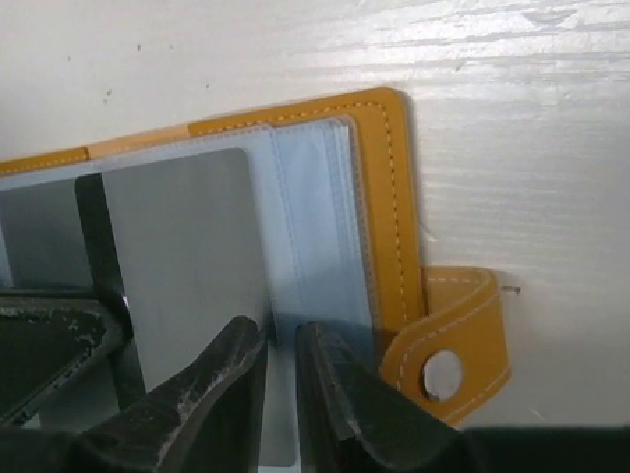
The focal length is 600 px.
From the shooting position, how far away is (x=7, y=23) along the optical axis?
19.3cm

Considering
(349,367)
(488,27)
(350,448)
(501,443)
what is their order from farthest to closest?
(488,27) > (349,367) > (350,448) > (501,443)

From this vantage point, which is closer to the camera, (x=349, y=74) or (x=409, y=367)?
(x=409, y=367)

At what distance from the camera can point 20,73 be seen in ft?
0.637

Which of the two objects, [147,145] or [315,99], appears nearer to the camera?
[315,99]

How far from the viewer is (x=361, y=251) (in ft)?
0.467

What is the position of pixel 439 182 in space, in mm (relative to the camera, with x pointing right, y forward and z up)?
(28, 136, 12)

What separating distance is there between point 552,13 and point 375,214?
0.054 metres

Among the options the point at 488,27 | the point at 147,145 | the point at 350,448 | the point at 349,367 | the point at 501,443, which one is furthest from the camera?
the point at 147,145

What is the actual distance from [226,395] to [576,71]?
0.299 ft

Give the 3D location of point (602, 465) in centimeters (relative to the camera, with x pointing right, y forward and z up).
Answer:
(1.6, 3.3, -1.2)

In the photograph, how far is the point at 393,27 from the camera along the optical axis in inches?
5.37

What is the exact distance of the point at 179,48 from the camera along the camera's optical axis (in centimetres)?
16.4

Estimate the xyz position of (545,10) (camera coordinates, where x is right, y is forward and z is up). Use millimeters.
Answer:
(45, 122, 45)

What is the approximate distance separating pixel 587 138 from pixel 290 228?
0.068m

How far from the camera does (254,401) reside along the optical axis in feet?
0.422

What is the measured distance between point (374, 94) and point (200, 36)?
53mm

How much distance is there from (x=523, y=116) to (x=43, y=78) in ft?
0.478

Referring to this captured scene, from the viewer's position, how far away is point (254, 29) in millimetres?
153

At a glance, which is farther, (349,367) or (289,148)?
(289,148)

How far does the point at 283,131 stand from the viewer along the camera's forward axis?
14.8 cm

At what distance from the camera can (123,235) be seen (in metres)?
0.173

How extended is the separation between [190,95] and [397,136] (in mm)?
62
